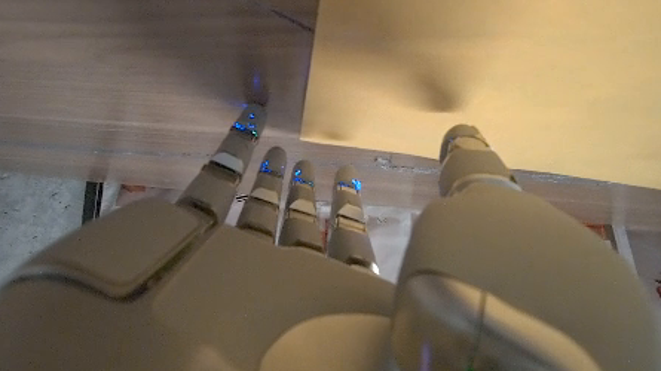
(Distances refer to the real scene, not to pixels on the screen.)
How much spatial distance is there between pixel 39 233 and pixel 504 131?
774 millimetres

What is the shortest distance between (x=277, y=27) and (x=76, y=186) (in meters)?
0.705

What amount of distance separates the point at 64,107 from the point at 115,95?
0.187ft

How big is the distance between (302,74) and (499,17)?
0.231 ft

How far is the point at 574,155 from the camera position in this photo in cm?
19.5

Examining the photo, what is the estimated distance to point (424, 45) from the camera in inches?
4.07

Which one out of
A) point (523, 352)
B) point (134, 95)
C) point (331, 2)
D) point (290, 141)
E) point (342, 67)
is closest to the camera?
point (523, 352)

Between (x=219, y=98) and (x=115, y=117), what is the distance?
3.77 inches

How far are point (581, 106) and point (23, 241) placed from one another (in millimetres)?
795

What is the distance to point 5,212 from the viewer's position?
54.5 cm

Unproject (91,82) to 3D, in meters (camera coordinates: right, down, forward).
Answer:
(-0.120, -0.048, 0.157)

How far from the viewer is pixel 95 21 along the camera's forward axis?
0.351 ft

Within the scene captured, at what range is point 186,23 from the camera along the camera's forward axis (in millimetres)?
104

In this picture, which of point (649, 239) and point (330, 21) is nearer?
point (330, 21)

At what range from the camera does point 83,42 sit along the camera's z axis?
4.74 inches

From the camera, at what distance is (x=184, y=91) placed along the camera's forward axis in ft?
0.512

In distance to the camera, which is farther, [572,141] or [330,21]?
[572,141]

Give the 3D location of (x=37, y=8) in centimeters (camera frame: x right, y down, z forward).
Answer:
(-9.8, -5.5, 10.3)

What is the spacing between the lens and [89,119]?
215 mm

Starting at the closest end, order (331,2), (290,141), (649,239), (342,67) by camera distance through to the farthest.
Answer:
(331,2) < (342,67) < (290,141) < (649,239)

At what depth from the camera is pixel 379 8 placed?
0.302 ft

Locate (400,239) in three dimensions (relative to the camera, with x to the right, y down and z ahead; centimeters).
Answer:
(10.6, 7.6, 51.7)

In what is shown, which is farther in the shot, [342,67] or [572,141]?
[572,141]
